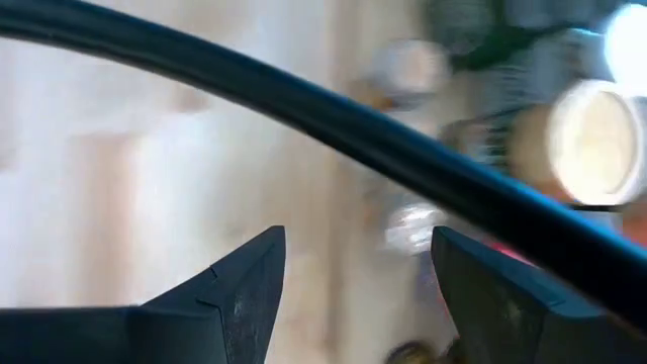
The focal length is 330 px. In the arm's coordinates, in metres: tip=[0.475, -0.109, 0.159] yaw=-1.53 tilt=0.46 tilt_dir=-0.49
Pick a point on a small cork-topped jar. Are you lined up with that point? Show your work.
Small cork-topped jar: at (576, 142)
Spot straight below the gripper: (292, 213)
Gap right in the picture ≈ 0.105 m
Gap up in the picture ≈ 0.038 m
Picture right, in the arm's axes = (cos(yaw), sin(yaw)) = (cos(-1.53), sin(-1.53)) = (0.041, -0.999)
Picture up, in the arm's axes = (-sin(yaw), cos(yaw)) = (0.999, 0.041)
Move = gap right × picture right + gap up × picture up = 0.105 × (0.041, -0.999) + 0.038 × (0.999, 0.041) = (0.042, -0.103) m
Goal = tip + move = (0.475, -0.109) + (0.042, -0.103) = (0.517, -0.212) m
Distance to move = √(0.042² + (-0.103)²) = 0.111 m
Lined up (within 0.02 m)? 0.111 ≥ 0.02, so no
